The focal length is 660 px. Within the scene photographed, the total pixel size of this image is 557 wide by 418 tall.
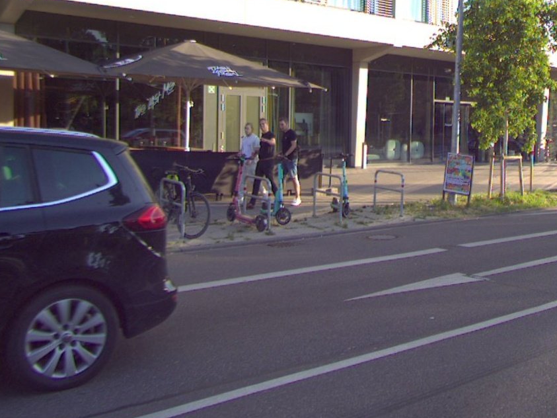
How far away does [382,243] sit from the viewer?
33.0ft

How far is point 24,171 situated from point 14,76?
664 inches

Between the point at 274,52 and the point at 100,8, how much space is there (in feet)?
20.1

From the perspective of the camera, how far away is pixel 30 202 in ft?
14.4

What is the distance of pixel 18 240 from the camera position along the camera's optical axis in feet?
14.0

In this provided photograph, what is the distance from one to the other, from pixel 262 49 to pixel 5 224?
17949 millimetres

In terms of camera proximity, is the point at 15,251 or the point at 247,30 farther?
the point at 247,30

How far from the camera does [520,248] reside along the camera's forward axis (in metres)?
9.10

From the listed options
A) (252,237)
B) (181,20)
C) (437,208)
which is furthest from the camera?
(181,20)

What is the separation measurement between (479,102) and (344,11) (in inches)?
292

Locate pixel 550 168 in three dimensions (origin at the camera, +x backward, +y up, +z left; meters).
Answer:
(-24.09, 1.44, -10.50)

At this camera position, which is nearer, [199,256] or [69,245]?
[69,245]

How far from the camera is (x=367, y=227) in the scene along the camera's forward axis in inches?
467

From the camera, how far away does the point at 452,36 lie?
1616 cm

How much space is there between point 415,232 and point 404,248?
1747 mm

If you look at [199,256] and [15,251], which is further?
[199,256]

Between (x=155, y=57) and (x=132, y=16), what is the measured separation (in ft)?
14.9

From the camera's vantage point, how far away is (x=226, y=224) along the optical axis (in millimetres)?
11891

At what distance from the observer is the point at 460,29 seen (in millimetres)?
14046

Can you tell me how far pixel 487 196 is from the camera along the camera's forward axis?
15.3 meters

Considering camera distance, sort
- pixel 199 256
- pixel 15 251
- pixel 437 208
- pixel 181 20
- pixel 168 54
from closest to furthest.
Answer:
pixel 15 251
pixel 199 256
pixel 437 208
pixel 168 54
pixel 181 20

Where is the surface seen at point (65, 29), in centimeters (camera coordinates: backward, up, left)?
(-1832, 463, 559)

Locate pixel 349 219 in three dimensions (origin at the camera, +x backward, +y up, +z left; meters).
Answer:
(-12.45, -0.20, -1.36)
